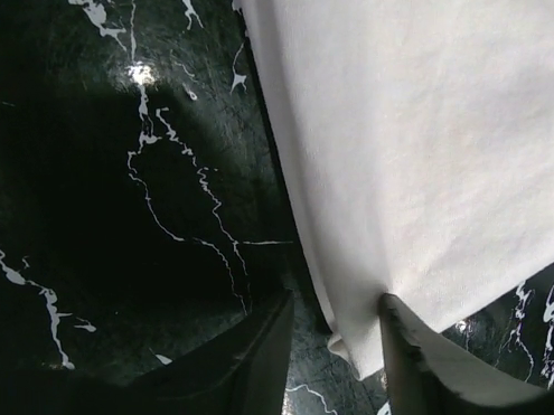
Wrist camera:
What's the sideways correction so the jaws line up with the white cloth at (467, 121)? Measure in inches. 1.8 inches to the right.
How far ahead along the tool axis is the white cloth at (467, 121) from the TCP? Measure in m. 0.049 metres.
